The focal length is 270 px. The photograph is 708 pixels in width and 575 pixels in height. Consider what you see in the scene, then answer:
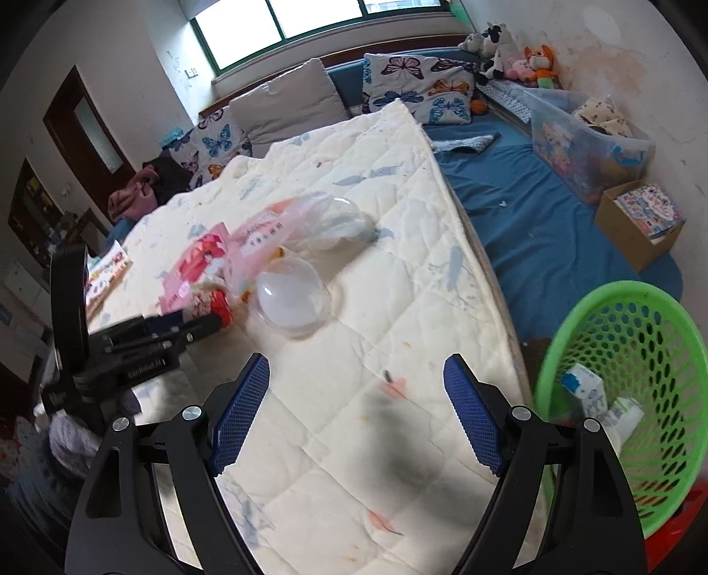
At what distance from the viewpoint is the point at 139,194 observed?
126.5 cm

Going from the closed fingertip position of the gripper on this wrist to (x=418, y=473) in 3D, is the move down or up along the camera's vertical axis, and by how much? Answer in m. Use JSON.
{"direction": "down", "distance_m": 0.077}

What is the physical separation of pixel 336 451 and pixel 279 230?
162 mm

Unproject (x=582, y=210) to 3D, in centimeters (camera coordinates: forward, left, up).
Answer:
(55.9, -65.2, 21.7)

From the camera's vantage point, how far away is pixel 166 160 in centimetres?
136.8

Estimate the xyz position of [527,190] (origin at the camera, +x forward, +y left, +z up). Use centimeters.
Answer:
(66.2, -51.2, 28.4)

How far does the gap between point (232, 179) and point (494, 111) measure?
1.291m

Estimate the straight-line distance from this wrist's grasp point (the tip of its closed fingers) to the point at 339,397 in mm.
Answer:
65

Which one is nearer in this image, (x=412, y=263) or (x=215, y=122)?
(x=412, y=263)

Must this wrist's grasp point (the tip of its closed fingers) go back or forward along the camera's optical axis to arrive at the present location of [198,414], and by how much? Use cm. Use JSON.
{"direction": "back", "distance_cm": 6.1}

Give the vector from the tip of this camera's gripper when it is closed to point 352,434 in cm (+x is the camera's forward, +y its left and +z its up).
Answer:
(3.1, 0.4, -6.1)

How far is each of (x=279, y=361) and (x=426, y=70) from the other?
58.10 inches

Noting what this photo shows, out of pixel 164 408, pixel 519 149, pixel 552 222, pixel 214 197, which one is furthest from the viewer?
pixel 519 149

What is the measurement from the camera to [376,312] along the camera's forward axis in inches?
8.35

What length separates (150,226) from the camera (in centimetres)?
52.1

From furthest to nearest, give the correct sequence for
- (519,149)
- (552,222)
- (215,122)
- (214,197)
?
(215,122), (519,149), (552,222), (214,197)

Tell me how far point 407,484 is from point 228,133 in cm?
174.2

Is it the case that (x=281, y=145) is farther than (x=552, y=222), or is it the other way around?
(x=552, y=222)

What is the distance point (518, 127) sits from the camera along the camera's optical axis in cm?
88.0

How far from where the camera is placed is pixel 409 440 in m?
0.148

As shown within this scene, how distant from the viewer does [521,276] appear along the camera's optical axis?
0.526 metres

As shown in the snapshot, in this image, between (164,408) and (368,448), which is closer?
(368,448)

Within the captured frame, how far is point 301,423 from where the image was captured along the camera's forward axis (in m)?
0.173

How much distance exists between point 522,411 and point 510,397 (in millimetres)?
91

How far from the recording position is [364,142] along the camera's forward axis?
0.395 m

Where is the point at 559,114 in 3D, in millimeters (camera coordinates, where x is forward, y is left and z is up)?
(503, -592, 497)

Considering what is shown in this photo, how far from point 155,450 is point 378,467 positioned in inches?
5.17
